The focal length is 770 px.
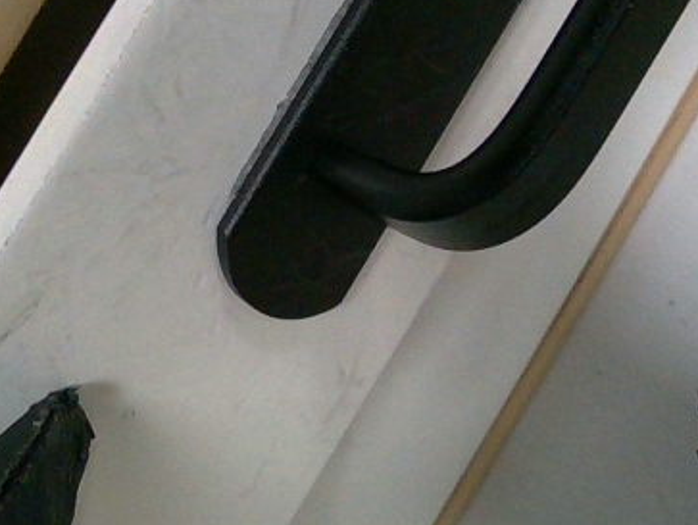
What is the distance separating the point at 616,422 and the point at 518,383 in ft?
0.099

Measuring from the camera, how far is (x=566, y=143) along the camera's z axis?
85 mm

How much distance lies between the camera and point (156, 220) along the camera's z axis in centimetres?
9.7

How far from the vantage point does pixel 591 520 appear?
0.233 metres

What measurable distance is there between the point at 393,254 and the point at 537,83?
1.86 inches

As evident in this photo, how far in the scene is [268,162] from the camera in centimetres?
10.1

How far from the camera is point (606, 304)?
0.252 m

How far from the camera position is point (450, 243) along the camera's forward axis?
0.303 feet

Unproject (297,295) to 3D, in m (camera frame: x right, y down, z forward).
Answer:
(-0.008, 0.005, 0.114)

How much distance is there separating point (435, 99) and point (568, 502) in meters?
0.167

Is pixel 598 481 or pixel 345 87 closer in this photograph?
pixel 345 87

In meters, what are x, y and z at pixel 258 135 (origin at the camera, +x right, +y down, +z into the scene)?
(-0.012, -0.017, 0.101)

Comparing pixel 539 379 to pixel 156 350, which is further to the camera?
pixel 539 379

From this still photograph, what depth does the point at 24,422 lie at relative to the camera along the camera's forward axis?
87mm

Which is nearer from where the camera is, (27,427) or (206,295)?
(27,427)

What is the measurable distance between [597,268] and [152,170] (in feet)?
0.613

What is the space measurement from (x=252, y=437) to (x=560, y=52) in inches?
2.98

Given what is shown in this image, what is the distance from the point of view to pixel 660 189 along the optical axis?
0.835 ft

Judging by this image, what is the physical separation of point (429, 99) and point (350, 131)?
0.048 ft

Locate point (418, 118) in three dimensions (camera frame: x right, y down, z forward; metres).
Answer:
(0.010, -0.021, 0.112)

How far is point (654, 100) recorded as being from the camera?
0.233m

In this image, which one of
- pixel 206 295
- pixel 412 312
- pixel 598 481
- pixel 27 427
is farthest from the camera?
pixel 598 481

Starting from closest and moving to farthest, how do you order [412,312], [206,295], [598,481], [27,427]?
[27,427] → [206,295] → [412,312] → [598,481]
